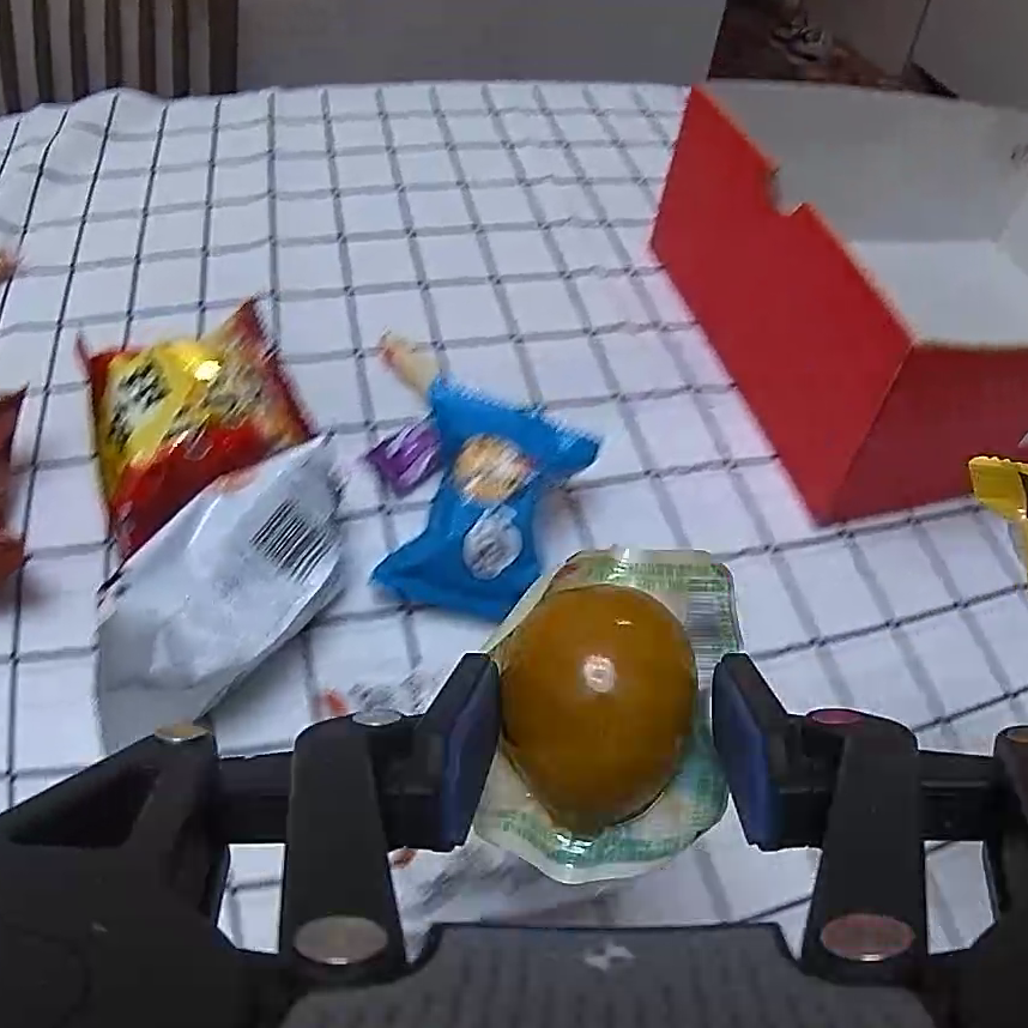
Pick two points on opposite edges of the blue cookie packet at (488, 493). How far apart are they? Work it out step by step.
Real span ≈ 7.6 cm
Opposite edges: (450, 607), (518, 407)
Span in the image = sqrt((518 - 450)^2 + (607 - 407)^2) = 211 px
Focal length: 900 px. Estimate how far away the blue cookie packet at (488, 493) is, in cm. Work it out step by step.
Depth = focal length * real span / span in the image = 900 * 7.6 / 211 = 32.4 cm
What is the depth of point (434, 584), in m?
0.311
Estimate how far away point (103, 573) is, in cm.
29.8
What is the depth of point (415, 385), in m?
0.386
